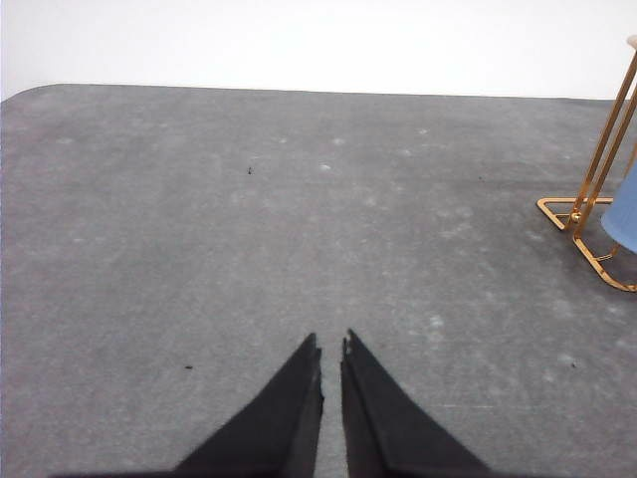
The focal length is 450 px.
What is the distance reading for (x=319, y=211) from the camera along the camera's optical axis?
15.76 inches

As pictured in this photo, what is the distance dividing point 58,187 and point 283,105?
0.326 metres

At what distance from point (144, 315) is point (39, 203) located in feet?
0.617

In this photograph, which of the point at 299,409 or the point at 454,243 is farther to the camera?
the point at 454,243

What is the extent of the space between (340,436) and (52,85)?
702mm

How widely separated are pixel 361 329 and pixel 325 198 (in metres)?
0.168

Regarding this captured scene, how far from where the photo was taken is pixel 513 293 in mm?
319

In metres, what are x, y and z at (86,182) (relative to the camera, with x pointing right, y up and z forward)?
(-0.229, 0.052, 0.425)

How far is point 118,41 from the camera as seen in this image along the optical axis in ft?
2.143

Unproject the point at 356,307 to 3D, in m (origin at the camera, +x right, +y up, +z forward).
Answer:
(0.017, -0.046, 0.299)

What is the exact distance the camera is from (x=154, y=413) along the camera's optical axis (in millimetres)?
228

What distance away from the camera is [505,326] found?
0.291 m

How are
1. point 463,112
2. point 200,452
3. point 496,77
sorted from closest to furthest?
point 200,452 → point 463,112 → point 496,77

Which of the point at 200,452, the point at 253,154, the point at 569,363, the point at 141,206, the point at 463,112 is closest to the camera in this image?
the point at 200,452

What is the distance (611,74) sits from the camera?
0.693m

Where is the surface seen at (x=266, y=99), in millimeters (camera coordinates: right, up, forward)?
(-96, 205, 665)

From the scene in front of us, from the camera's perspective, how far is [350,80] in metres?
0.691

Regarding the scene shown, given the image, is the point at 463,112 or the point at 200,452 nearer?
the point at 200,452

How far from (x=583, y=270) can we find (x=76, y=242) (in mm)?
386

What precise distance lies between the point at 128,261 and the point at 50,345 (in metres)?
0.083

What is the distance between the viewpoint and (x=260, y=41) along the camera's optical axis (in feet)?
2.158

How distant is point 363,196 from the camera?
1.401 feet
